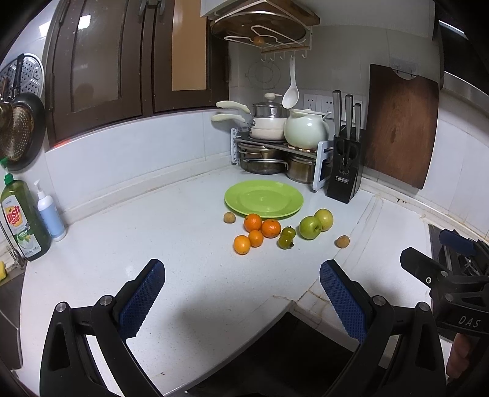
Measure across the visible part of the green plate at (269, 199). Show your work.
Physical size ≈ 21.9 cm
Edges: (225, 194), (302, 203)
Size in pixels = √((302 − 225)² + (203 − 194)²) = 78 px
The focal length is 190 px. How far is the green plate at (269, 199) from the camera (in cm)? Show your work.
Distance = focal length × physical size ÷ size in pixels = 190 × 21.9 ÷ 78 = 53.3 cm
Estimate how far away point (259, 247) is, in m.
0.372
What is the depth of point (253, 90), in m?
0.702
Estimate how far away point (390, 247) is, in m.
0.343
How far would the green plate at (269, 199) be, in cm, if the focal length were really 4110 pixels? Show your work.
Distance = focal length × physical size ÷ size in pixels = 4110 × 21.9 ÷ 78 = 1154.0 cm
